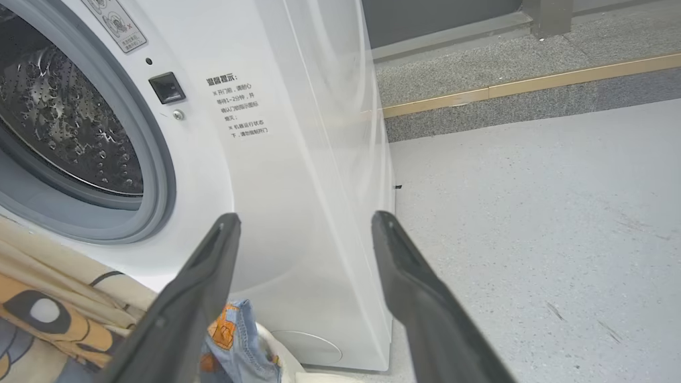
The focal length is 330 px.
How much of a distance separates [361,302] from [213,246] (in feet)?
0.990

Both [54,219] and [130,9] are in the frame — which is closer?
[130,9]

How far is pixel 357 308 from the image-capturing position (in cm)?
37.5

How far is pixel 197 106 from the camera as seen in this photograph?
0.245 meters

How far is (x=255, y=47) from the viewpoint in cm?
19.4

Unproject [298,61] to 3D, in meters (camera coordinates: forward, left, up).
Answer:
(0.230, 0.030, 0.093)

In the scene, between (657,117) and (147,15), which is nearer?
(147,15)

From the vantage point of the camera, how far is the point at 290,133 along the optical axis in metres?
0.232

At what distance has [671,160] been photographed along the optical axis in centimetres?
68.6

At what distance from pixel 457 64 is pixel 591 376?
2.489 ft

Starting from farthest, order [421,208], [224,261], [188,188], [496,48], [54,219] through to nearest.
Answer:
[496,48] > [421,208] > [54,219] > [188,188] > [224,261]

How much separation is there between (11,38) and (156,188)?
13.94 inches

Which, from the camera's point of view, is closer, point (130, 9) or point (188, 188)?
point (130, 9)

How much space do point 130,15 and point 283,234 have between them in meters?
0.210

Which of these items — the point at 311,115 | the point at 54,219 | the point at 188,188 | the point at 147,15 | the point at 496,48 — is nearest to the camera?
the point at 147,15

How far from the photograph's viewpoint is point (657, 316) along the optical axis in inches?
19.17

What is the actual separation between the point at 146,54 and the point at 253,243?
19.0cm

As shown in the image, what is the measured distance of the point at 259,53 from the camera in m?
0.196

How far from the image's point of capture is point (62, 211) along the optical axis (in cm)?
39.2

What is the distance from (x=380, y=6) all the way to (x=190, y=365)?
1.083 m

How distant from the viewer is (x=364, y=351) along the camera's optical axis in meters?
0.442

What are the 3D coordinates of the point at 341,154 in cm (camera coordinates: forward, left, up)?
(31.8, 0.0, 3.5)

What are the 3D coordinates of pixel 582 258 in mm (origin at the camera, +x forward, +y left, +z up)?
(581, -396, -110)
